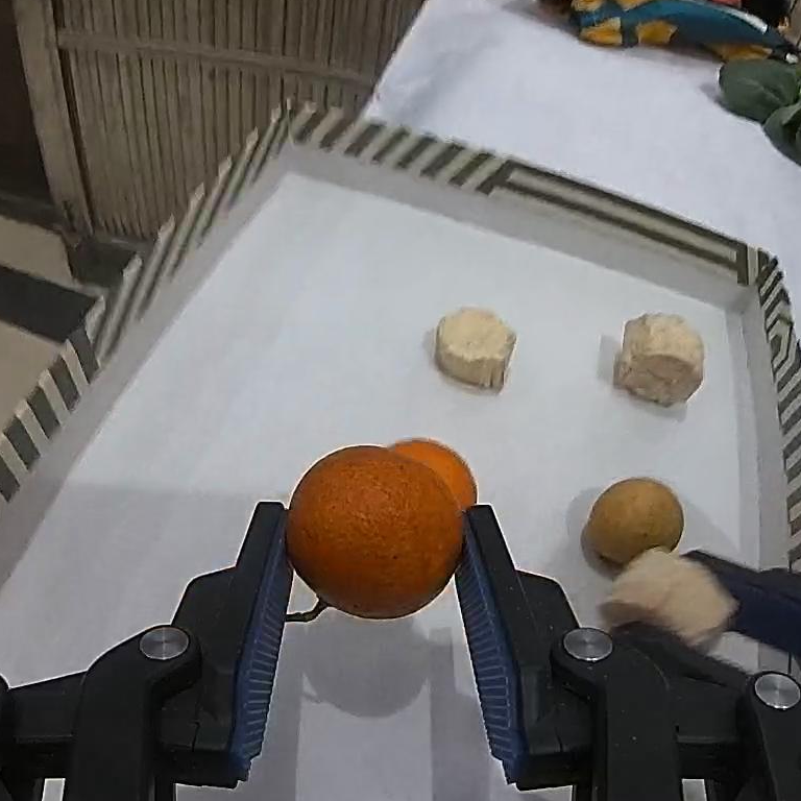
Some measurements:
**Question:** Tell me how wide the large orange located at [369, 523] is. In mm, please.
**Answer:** 30 mm.

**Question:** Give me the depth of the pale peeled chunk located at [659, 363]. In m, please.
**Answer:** 0.202 m.

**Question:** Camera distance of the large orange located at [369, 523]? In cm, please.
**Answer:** 10.0 cm.

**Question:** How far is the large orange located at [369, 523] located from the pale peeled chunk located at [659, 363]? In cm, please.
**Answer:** 14.4 cm.

